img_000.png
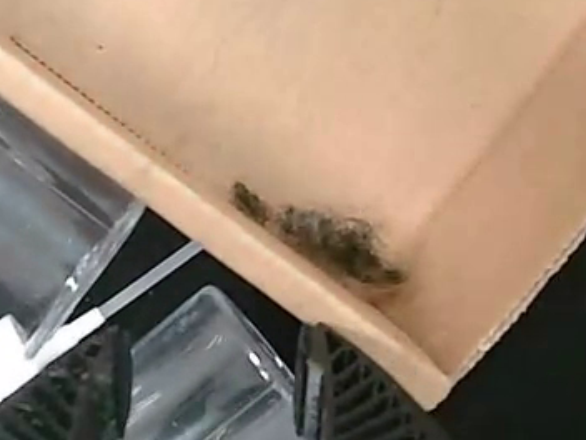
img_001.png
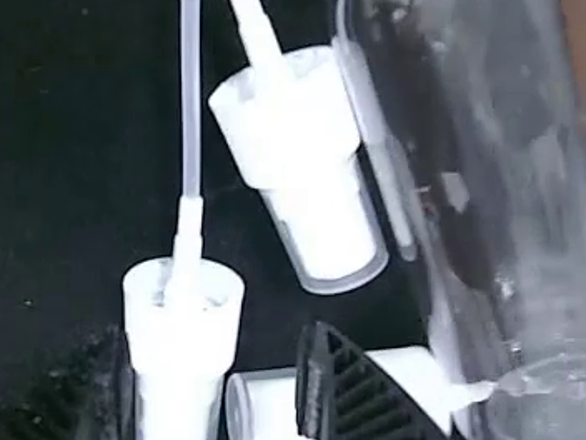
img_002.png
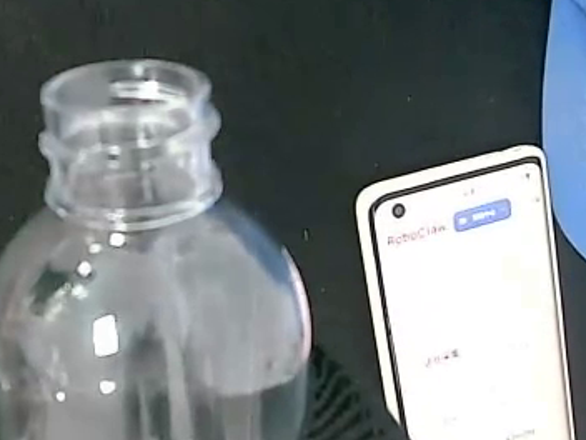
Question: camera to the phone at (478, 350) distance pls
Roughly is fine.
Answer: roughly 28 centimetres

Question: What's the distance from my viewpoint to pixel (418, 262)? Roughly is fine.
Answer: roughly 27 centimetres

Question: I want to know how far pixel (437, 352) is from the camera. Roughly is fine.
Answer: roughly 28 centimetres

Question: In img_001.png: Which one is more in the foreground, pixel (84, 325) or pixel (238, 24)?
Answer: pixel (238, 24)

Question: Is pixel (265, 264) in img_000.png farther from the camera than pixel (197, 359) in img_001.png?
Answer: no

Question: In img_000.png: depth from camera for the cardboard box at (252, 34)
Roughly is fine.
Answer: roughly 16 centimetres

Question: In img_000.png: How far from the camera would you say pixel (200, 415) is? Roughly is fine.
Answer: roughly 17 centimetres

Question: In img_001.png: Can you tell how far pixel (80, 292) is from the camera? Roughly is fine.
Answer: roughly 16 centimetres

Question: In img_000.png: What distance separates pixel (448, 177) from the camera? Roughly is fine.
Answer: roughly 17 centimetres

